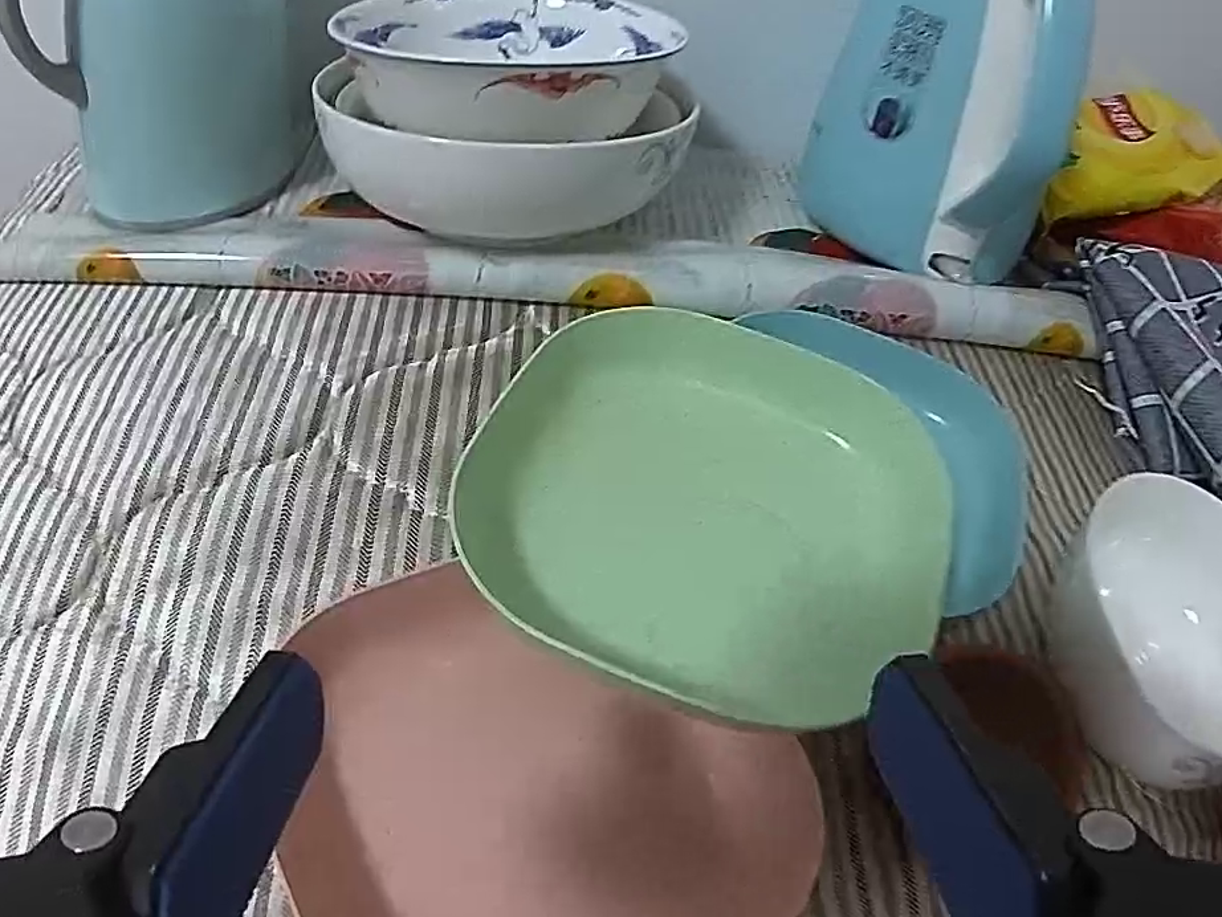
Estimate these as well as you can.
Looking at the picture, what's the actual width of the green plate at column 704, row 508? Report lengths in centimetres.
About 14.4 centimetres.
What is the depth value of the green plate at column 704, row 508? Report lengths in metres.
0.259 metres from the camera.
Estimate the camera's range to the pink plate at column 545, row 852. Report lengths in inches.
Close to 8.2 inches.
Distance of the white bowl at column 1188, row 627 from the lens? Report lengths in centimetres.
It's about 25.9 centimetres away.
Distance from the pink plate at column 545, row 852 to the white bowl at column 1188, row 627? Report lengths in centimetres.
About 26.1 centimetres, straight-line.
